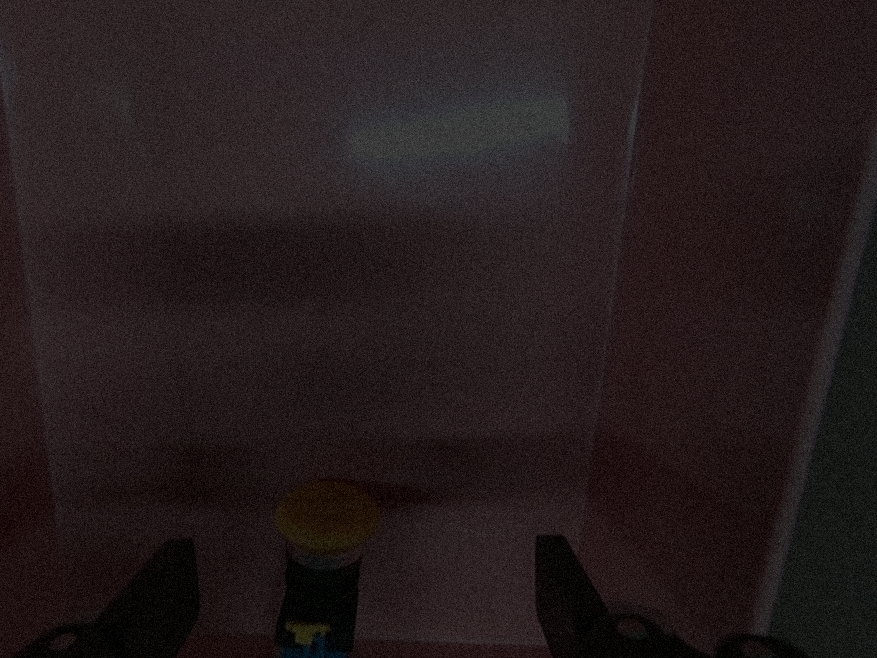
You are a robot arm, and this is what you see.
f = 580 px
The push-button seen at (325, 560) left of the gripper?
yes
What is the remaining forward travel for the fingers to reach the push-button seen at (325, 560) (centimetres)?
3.9 cm
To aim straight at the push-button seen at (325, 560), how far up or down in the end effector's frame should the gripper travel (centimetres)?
down: 2.5 cm
